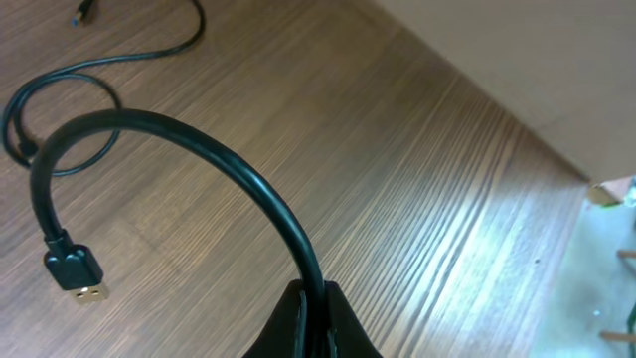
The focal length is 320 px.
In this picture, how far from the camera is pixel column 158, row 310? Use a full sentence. In this image, the depth of pixel column 158, row 310 is roughly 333 mm.
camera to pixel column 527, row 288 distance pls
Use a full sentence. The distance from the camera to pixel column 527, row 288 comes out to 445 mm.
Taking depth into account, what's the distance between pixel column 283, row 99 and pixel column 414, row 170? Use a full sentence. In the real scene, pixel column 283, row 99 and pixel column 414, row 170 are separated by 207 mm, point to point.
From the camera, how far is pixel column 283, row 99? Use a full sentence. The scene depth at pixel column 283, row 99 is 437 mm.
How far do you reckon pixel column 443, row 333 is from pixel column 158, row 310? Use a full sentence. The estimated distance from pixel column 158, row 310 to pixel column 443, row 333 is 334 mm.
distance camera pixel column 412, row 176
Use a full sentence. Pixel column 412, row 176 lies at roughly 450 mm from the camera.
